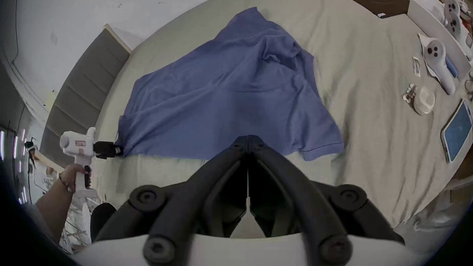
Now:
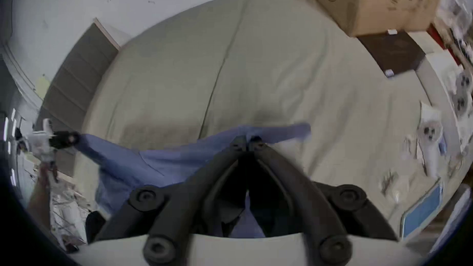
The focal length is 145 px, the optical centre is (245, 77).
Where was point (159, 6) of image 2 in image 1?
[169, 6]
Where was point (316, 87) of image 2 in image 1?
[321, 29]
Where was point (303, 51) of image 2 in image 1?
[304, 10]
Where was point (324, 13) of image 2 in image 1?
out of view
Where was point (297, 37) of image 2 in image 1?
[298, 3]
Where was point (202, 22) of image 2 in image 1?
[212, 11]
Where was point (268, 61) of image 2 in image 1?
[276, 21]
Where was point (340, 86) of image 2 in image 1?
[341, 27]
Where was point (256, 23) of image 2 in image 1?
[261, 1]
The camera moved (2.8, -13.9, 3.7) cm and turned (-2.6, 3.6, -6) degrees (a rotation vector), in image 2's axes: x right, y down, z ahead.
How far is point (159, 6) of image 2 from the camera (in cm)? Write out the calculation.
In image 1: (169, 6)
Lens distortion: too large to triangulate
Depth by eye ≈ 79.8 cm
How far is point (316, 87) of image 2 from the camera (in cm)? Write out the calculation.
In image 1: (321, 29)
Lens distortion: too large to triangulate
Depth by eye ≈ 29.9 cm
